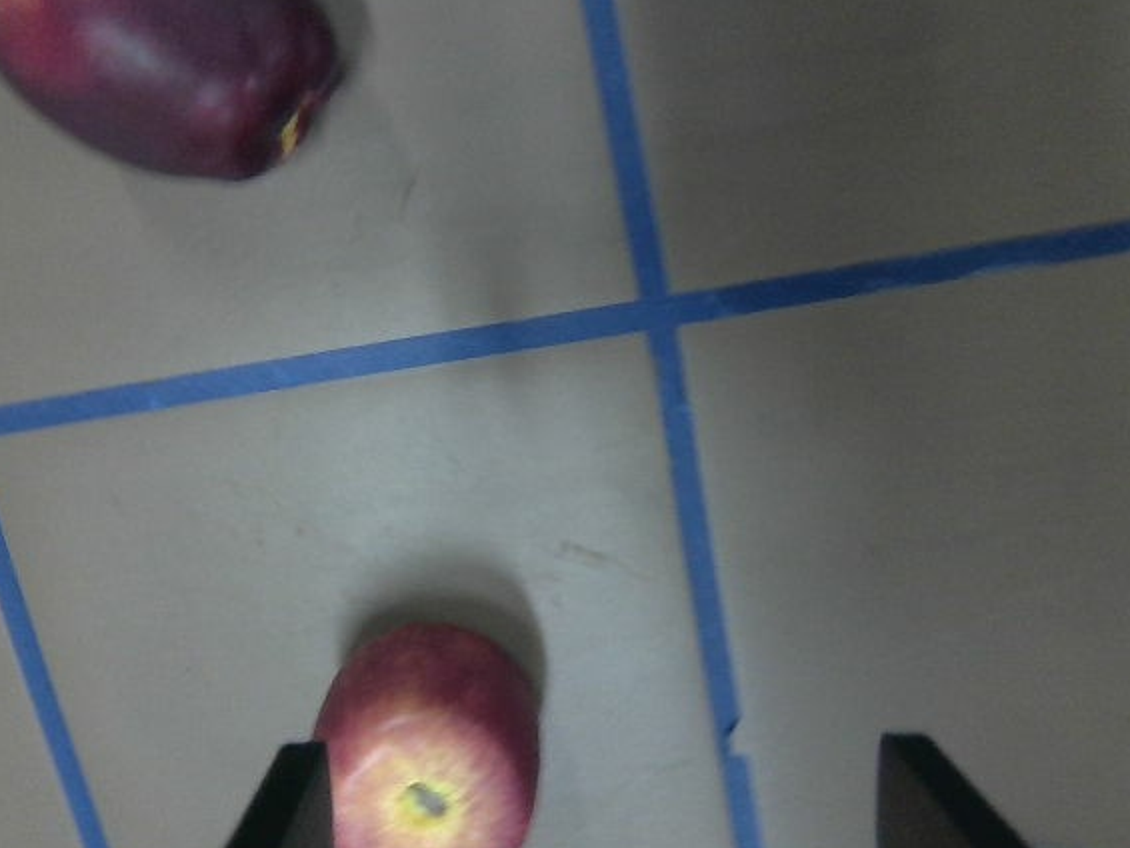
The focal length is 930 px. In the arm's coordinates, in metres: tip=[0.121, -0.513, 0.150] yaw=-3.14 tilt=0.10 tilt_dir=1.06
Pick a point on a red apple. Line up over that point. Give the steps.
Red apple: pixel (429, 783)
Going straight down, the gripper lands at: (590, 510)
Error right in the picture ~ -0.047 m
Error up in the picture ~ -0.065 m
Picture right, in the arm's axes = (cos(yaw), sin(yaw)) = (cos(-3.14), sin(-3.14)) = (-1.000, -0.002)
Picture up, in the arm's axes = (-sin(yaw), cos(yaw)) = (0.002, -1.000)
Move = error right * picture right + error up * picture up = -0.047 * (-1.000, -0.002) + (-0.065) * (0.002, -1.000) = (0.047, 0.065) m
Target = tip + move = (0.121, -0.513) + (0.047, 0.065) = (0.168, -0.448) m
Length of the move = sqrt(0.047**2 + 0.065**2) = 0.080 m
Lined up to begin with (within 0.02 m)? 0.080 >= 0.02, so no
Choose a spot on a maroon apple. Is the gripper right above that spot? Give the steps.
Maroon apple: pixel (163, 57)
Going straight down, the gripper lands at: (590, 510)
Error right in the picture ~ -0.104 m
Error up in the picture ~ 0.134 m
Picture right, in the arm's axes = (cos(yaw), sin(yaw)) = (cos(-3.14), sin(-3.14)) = (-1.000, -0.002)
Picture up, in the arm's axes = (-sin(yaw), cos(yaw)) = (0.002, -1.000)
Move = error right * picture right + error up * picture up = -0.104 * (-1.000, -0.002) + 0.134 * (0.002, -1.000) = (0.104, -0.134) m
Target = tip + move = (0.121, -0.513) + (0.104, -0.134) = (0.225, -0.647) m
Length of the move = sqrt(0.104**2 + (-0.134)**2) = 0.170 m
Lined up (within 0.02 m)? 0.170 >= 0.02, so no
